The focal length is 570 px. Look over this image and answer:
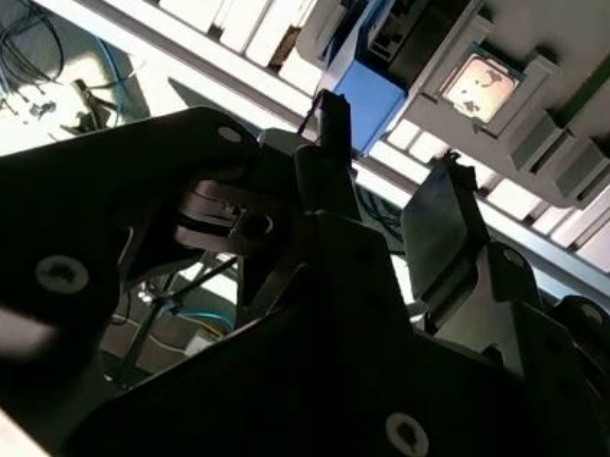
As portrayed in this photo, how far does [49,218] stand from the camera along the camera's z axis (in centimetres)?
7.6

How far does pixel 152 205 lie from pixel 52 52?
4.195ft

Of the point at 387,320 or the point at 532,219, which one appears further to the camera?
the point at 532,219

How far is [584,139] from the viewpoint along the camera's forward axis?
1.089 feet

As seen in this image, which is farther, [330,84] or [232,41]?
[232,41]

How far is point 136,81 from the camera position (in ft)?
4.024

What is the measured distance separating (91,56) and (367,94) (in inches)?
46.14

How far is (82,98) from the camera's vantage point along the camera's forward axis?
4.090 feet

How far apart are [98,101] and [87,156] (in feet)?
4.175

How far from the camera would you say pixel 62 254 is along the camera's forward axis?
72 millimetres

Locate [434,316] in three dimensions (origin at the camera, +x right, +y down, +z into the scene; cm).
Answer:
(2.9, 2.0, 12.9)

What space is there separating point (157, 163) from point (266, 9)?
25.6 centimetres

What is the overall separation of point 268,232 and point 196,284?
1073 mm

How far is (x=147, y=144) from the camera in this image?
0.097 meters

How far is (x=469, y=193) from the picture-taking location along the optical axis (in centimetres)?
14.3

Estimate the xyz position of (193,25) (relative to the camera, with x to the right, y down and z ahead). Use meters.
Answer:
(-0.065, -0.120, 0.333)

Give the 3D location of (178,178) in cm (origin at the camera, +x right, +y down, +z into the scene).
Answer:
(-2.1, -0.8, 9.6)

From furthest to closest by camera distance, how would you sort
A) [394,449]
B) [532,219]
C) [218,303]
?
[218,303] → [532,219] → [394,449]

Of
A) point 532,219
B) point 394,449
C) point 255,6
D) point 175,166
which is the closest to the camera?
point 394,449

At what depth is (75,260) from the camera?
0.073 meters

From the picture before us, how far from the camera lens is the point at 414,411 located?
7.1 cm

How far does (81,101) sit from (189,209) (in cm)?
126.6

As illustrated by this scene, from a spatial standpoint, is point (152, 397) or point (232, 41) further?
point (232, 41)
